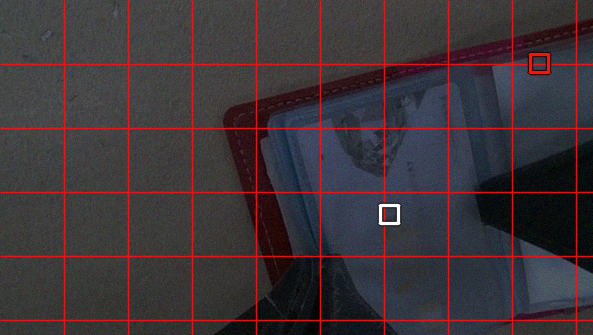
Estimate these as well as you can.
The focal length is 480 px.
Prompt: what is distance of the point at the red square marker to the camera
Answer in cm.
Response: Approx. 14.6 cm.

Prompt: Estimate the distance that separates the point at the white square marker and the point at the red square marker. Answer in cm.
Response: Approx. 6.8 cm.

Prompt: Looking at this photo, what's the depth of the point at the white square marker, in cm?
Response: Approx. 15.1 cm.

